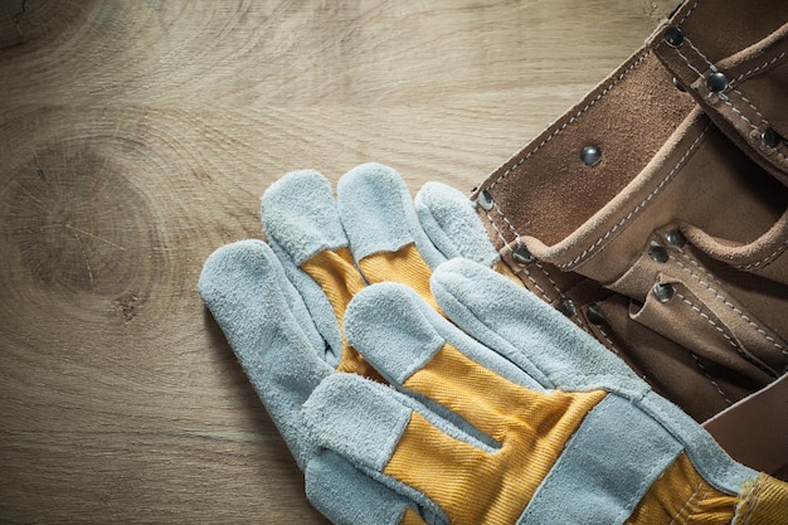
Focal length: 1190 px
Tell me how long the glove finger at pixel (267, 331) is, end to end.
9.6 centimeters
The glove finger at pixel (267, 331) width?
3.5 centimeters
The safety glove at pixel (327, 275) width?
11.6 centimeters
